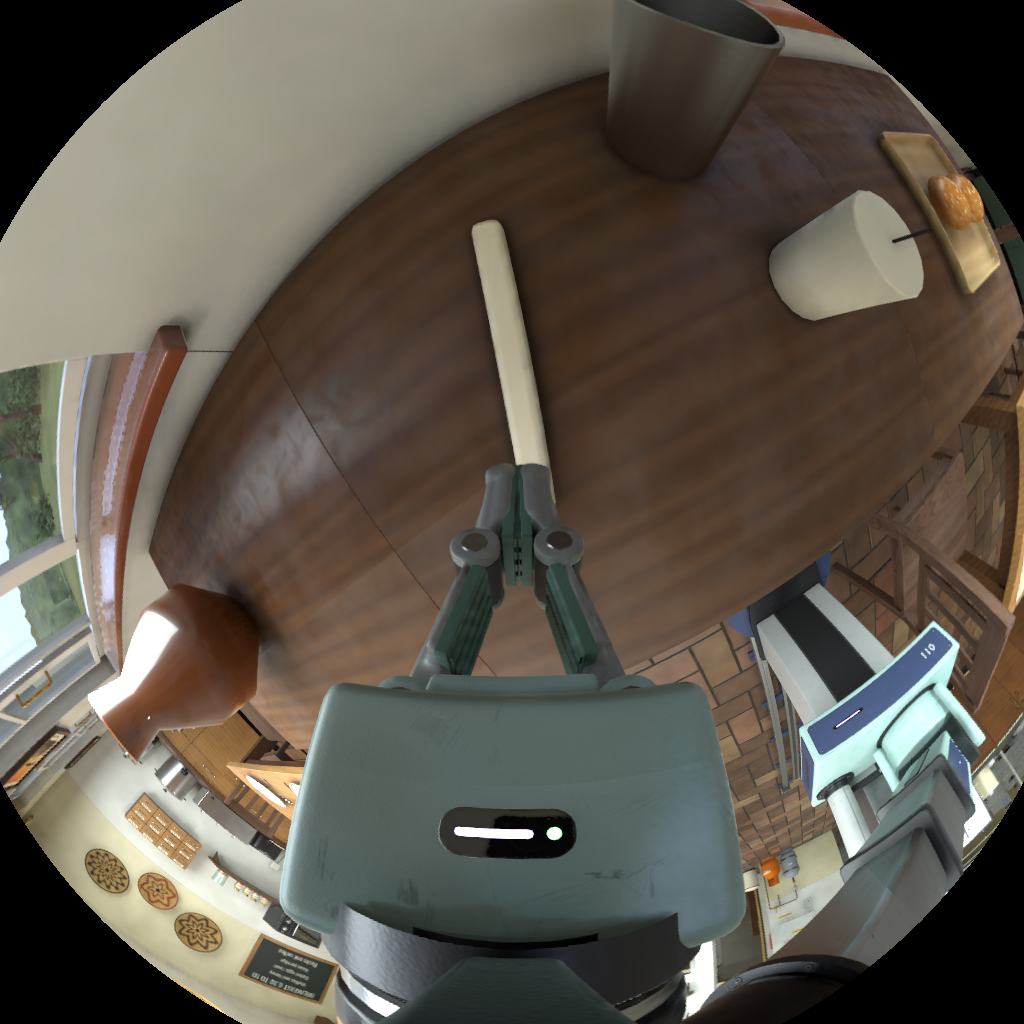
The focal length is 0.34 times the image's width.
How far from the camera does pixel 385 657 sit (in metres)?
0.309

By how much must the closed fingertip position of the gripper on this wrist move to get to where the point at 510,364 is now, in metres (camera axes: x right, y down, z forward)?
(-0.004, -0.085, 0.056)

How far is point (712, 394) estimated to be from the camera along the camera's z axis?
0.194 m

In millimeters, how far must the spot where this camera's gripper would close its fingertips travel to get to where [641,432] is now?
121

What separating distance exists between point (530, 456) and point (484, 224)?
155mm

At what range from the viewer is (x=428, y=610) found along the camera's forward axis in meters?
0.280

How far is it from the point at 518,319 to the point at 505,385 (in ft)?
0.136

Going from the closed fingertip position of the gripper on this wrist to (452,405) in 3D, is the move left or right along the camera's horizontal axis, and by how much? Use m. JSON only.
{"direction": "left", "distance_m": 0.043}

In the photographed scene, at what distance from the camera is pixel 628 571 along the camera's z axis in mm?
241

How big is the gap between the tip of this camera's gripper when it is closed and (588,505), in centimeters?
10.7

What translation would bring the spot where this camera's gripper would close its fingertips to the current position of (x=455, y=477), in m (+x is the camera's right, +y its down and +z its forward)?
(-0.042, -0.022, 0.104)

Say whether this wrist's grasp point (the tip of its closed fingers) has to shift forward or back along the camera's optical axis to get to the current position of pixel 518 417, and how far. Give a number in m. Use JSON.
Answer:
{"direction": "forward", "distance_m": 0.065}

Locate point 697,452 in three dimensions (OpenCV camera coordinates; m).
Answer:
(0.124, -0.040, 0.208)

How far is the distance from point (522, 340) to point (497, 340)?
0.015 metres

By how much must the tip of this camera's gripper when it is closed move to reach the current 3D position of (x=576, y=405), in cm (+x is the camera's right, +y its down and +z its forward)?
(3.8, -6.6, 7.6)

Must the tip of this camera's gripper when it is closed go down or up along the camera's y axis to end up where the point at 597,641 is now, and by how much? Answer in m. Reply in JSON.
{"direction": "down", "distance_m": 0.031}

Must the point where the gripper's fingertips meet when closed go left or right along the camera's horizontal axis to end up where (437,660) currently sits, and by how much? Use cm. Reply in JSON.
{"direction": "left", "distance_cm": 2.0}

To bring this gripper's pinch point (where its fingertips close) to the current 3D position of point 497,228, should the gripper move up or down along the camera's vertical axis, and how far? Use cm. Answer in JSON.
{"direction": "up", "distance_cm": 17.4}

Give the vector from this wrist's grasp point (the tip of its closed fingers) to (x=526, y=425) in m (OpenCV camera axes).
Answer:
(0.006, -0.050, 0.066)

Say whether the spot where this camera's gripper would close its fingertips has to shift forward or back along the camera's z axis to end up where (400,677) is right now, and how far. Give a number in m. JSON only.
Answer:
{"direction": "back", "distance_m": 0.069}
